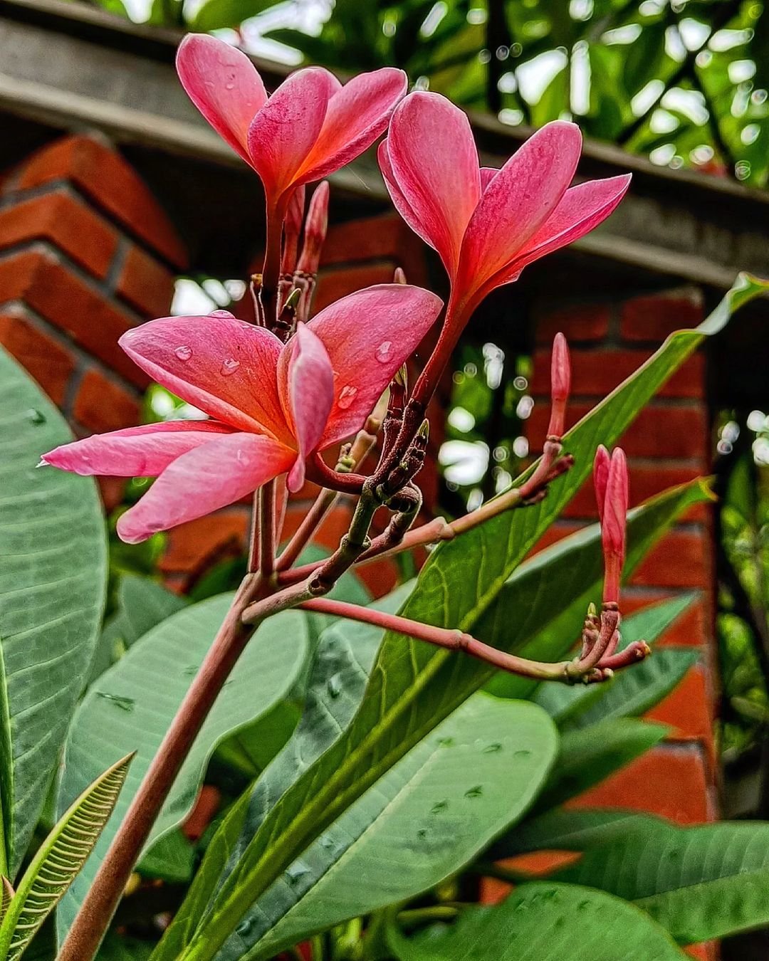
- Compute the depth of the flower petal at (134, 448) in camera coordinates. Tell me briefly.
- Its depth is about 12.5 inches.
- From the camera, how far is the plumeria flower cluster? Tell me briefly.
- 12.8 inches.
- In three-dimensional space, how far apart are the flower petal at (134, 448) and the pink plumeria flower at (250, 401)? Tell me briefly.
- The distance is about 1.3 inches.
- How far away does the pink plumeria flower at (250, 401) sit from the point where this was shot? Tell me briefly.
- Estimated at 13.0 inches.
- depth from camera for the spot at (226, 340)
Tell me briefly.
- The spot at (226, 340) sits about 12.9 inches away.
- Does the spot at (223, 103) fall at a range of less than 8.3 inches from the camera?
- No
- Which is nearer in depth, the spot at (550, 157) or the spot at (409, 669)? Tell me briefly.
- The spot at (550, 157).
